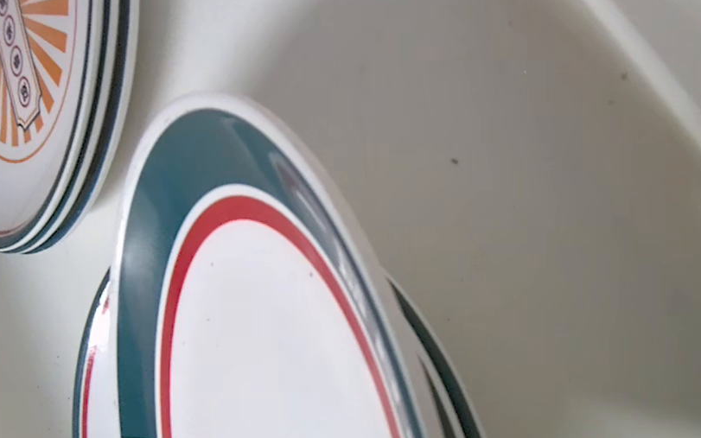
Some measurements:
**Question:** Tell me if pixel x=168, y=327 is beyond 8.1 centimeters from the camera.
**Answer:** Yes

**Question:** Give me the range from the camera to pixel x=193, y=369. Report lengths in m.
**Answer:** About 0.181 meters.

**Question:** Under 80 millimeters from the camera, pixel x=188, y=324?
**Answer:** No

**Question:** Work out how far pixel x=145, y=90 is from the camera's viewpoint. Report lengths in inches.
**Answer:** 9.0 inches.

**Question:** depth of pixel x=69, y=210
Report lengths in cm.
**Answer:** Somewhere near 23.5 centimeters.

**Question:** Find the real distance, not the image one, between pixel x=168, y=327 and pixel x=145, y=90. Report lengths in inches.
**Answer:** That's roughly 3.4 inches.

